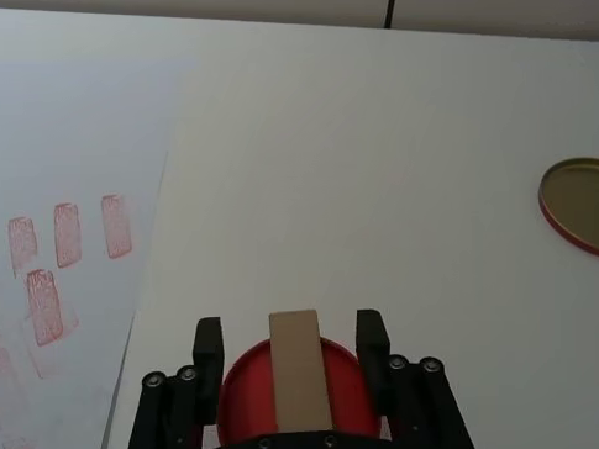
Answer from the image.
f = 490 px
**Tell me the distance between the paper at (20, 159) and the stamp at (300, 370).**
21.9 cm

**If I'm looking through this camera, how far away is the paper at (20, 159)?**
27.6 cm

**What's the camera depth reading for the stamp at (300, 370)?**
15.8 cm

